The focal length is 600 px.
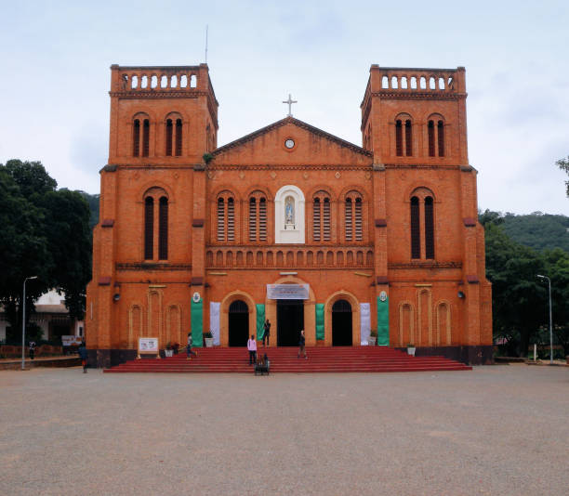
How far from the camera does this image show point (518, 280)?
142 feet

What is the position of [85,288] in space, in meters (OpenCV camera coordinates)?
(-16.30, 3.31, 49.41)

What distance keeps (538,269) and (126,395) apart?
1335 inches

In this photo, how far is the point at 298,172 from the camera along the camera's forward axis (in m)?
35.9

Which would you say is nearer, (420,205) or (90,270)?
(420,205)

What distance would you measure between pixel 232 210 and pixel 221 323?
6688 millimetres

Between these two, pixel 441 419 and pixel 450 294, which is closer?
pixel 441 419

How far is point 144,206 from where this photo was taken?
35688mm

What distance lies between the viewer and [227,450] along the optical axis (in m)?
11.0

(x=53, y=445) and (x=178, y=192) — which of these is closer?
(x=53, y=445)

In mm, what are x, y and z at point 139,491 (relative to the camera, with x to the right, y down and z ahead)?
(-2005, 3385, 8383)

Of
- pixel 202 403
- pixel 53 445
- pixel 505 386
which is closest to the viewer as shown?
pixel 53 445

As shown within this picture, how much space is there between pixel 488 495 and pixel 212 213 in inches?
1134

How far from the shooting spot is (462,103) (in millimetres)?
36406

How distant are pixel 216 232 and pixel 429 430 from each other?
24.2m

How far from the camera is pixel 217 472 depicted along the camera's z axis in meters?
9.41

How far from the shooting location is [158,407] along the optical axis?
54.1ft

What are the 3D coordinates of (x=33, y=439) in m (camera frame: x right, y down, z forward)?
(-4.97, 3.81, 11.98)

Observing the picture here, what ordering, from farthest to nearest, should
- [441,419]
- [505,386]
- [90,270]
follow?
1. [90,270]
2. [505,386]
3. [441,419]

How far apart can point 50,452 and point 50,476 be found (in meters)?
1.68

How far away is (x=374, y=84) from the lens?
3625 centimetres

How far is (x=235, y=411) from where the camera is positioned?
15648 mm

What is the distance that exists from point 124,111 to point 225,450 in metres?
29.1
